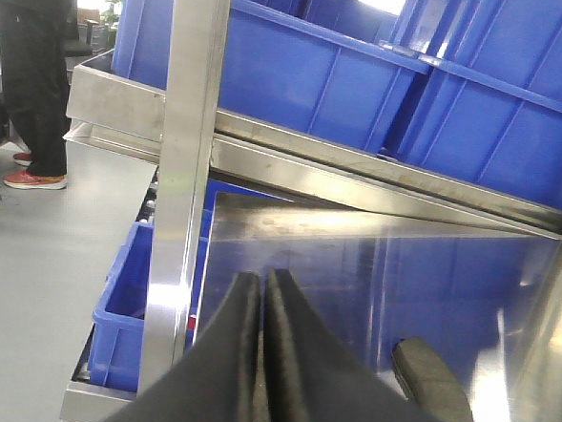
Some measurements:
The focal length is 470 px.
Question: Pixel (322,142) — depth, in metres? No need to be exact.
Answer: About 0.67 metres from the camera.

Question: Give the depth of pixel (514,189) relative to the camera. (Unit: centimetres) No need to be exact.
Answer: Roughly 79 centimetres from the viewpoint.

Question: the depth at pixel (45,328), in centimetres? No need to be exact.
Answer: The depth is 141 centimetres.

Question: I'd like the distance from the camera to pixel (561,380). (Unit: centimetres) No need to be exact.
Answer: It's about 41 centimetres away.

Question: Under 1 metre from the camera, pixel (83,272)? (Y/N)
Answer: N

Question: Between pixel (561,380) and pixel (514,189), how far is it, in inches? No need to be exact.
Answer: Approximately 17 inches.

